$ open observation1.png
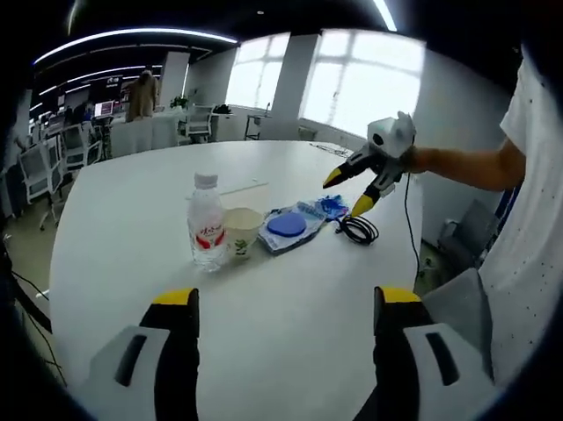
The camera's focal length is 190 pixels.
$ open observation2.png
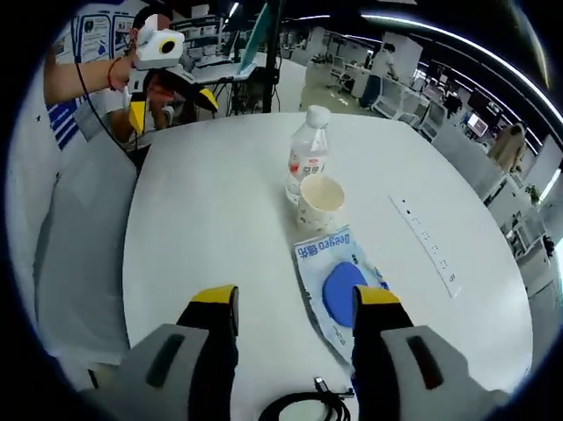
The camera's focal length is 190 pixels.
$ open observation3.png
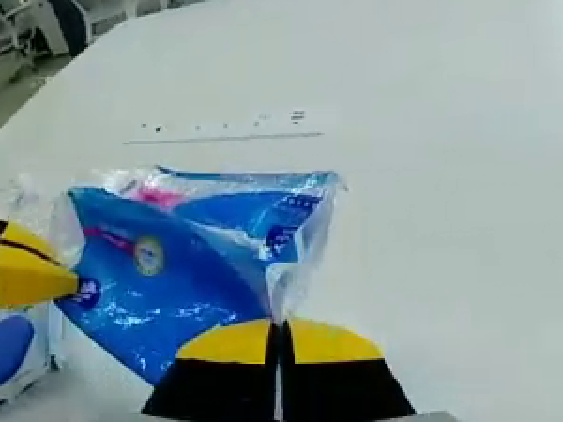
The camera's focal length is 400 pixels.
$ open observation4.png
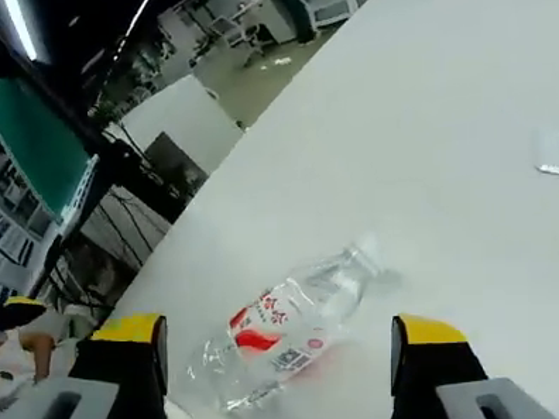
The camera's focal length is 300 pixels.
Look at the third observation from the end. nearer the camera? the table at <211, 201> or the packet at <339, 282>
The packet.

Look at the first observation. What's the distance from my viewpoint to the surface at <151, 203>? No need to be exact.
16 inches.

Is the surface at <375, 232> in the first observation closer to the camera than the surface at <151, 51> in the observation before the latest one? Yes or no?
Yes.

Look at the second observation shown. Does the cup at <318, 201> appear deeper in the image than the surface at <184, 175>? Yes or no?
No.

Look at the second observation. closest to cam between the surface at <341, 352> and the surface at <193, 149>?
The surface at <341, 352>.

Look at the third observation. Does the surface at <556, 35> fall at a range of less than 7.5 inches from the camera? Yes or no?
No.

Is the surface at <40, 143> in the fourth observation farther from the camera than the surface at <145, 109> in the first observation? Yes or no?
No.

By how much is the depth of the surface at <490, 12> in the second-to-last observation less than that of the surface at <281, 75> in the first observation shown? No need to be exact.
86 inches.

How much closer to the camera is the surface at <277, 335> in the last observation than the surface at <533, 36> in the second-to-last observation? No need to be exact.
11 inches.

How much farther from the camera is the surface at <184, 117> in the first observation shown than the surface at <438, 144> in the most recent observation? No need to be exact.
92 inches.

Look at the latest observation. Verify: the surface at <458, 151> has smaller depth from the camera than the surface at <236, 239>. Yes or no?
Yes.

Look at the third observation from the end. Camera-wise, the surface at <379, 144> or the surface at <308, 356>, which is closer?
The surface at <308, 356>.

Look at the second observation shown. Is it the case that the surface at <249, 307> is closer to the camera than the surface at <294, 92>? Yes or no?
Yes.

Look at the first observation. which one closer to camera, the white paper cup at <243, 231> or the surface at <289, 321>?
The surface at <289, 321>.

